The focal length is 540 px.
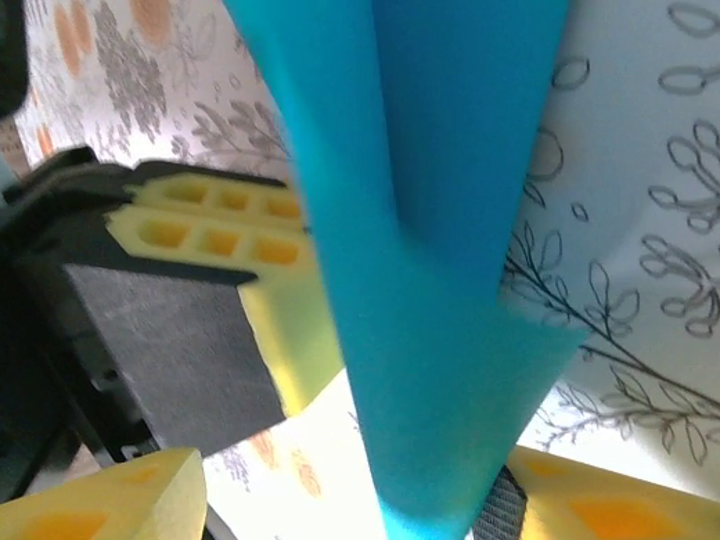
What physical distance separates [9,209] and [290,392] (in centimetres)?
7.5

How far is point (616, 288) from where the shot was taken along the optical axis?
0.09 metres

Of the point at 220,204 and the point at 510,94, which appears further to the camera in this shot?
the point at 220,204

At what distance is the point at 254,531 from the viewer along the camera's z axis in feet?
1.03

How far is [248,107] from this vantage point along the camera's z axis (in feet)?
0.54

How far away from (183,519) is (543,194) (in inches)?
3.07

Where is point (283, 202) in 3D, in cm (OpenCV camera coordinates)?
(-1.9, -1.7, 13.4)

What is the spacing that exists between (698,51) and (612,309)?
4.0cm

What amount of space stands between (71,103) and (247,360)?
317mm

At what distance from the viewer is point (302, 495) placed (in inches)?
9.13

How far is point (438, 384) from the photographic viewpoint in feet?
0.29

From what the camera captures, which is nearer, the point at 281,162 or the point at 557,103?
the point at 557,103

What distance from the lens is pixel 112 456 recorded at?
0.426 ft

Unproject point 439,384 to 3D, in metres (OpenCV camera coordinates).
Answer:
(0.013, 0.019, 0.090)

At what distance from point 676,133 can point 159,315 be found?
0.09 m

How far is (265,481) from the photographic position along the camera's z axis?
10.50 inches

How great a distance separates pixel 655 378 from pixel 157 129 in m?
0.21

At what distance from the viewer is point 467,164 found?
89mm

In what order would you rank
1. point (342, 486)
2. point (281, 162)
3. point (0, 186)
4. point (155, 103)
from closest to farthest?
point (0, 186) → point (281, 162) → point (342, 486) → point (155, 103)

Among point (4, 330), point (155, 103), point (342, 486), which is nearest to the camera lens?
point (4, 330)

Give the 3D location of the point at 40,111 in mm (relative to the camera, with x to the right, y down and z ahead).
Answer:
(-269, -134, 439)

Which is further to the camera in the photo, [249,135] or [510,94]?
[249,135]

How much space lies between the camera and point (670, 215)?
79 millimetres
